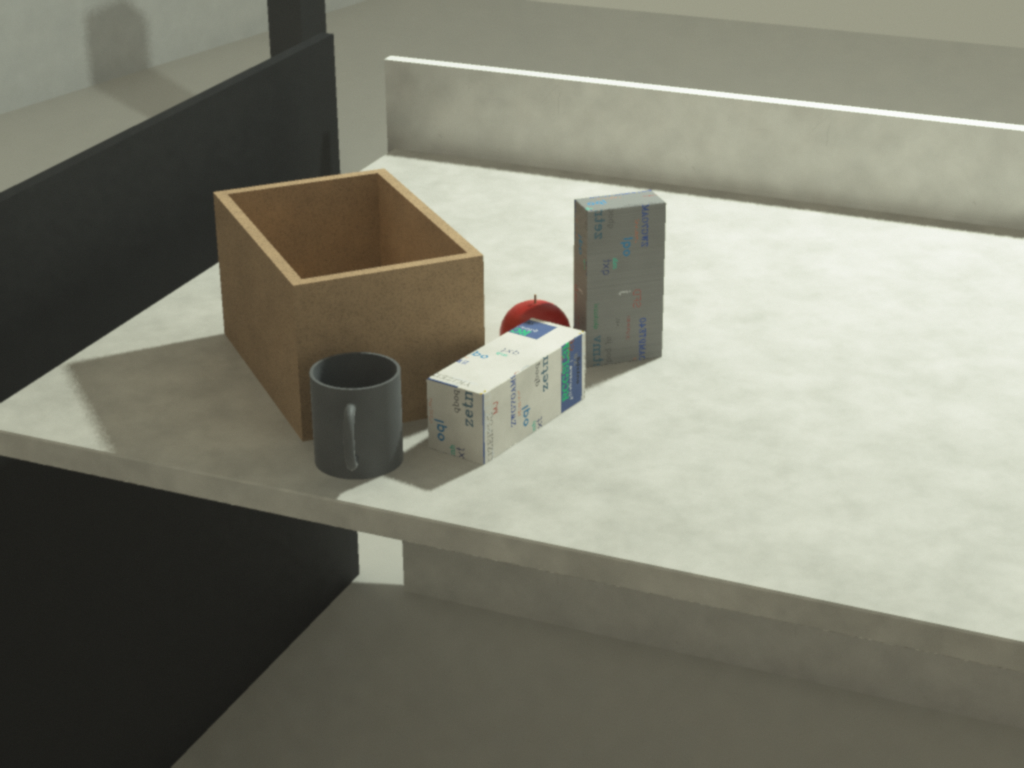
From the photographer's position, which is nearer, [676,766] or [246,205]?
[246,205]

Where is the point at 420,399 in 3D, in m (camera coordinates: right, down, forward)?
(-0.094, 0.016, 1.966)

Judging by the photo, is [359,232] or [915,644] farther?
[359,232]

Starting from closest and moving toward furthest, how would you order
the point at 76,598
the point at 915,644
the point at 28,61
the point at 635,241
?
the point at 915,644 → the point at 635,241 → the point at 76,598 → the point at 28,61

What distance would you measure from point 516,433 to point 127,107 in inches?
154.72

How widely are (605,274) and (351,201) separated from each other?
0.318 metres

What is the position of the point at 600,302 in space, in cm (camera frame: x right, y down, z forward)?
(9.5, -8.8, 206.0)

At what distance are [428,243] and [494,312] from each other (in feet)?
0.692

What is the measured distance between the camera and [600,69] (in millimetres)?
5911

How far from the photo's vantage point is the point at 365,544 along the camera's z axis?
3253 mm

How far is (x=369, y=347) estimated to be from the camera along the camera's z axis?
191.9cm

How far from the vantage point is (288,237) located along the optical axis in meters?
2.153

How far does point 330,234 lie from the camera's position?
7.125 ft

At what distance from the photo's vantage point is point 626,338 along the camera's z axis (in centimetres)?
208.8

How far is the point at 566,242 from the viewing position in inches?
95.94

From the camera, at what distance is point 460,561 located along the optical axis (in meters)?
3.044

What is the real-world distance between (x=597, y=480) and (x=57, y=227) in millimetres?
776

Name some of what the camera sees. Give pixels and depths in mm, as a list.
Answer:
- mug [357, 416]: 1827 mm
